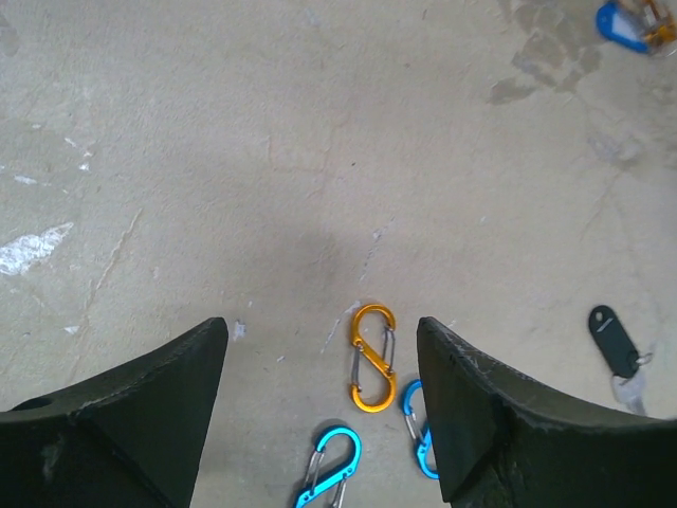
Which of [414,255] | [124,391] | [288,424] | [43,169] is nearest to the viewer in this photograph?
[124,391]

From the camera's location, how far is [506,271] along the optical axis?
22.8 centimetres

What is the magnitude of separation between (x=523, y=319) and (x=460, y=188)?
0.268 feet

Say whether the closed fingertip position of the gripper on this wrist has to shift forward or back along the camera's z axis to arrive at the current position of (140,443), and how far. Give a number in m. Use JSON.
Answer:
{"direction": "back", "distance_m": 0.065}

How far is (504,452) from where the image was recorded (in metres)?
0.070

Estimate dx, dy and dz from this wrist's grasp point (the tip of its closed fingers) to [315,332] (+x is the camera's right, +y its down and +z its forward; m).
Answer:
(-0.005, 0.010, 0.044)

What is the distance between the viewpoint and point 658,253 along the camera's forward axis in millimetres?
268

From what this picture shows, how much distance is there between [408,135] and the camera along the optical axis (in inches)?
8.31

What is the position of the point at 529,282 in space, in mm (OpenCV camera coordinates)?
(106, 14, 233)

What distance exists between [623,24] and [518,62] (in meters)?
0.090

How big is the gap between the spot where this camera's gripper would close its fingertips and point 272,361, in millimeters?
49

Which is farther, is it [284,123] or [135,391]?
[284,123]

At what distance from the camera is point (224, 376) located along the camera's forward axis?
179mm

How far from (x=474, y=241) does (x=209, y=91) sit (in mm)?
151

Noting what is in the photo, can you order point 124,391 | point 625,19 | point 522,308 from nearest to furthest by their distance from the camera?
point 124,391 → point 522,308 → point 625,19

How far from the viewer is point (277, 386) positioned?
0.186 metres

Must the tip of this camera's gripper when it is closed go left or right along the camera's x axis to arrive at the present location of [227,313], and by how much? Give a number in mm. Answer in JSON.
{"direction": "left", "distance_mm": 42}

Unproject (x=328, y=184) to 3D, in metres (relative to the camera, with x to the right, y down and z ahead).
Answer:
(-0.007, -0.035, 0.196)

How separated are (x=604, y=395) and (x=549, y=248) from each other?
0.098 meters

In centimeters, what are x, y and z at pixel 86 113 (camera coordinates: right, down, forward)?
(-10.4, -5.8, 16.4)

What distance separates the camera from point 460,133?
0.726 ft

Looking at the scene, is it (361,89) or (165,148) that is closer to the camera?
(165,148)

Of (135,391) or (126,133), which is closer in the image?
(135,391)

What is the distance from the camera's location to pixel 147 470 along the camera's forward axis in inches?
3.39

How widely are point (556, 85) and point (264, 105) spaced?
0.177 meters

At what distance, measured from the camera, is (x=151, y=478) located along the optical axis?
0.088m

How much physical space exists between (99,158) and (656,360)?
335mm
